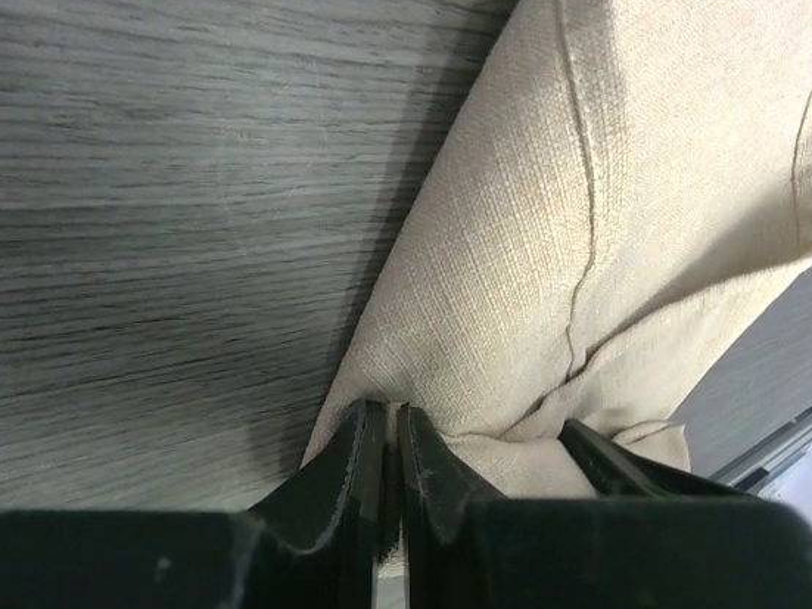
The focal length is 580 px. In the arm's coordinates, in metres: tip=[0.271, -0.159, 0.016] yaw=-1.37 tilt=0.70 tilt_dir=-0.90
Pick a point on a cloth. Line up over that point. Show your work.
Cloth: at (640, 174)
Where the gripper would land: (371, 397)
Offset right in the image ≈ 0.101 m
Offset up in the image ≈ 0.043 m
Image right, in the arm's axes = (cos(yaw), sin(yaw)) = (cos(-1.37), sin(-1.37)) = (0.199, -0.980)
Image up, in the arm's axes = (-sin(yaw), cos(yaw)) = (0.980, 0.199)
Move = offset right × image right + offset up × image up = 0.101 × (0.199, -0.980) + 0.043 × (0.980, 0.199) = (0.062, -0.090) m
Goal = tip + move = (0.271, -0.159) + (0.062, -0.090) = (0.333, -0.249) m
Distance to move = √(0.062² + (-0.090)²) = 0.109 m
Lined up before moving (within 0.02 m)? 0.109 ≥ 0.02, so no
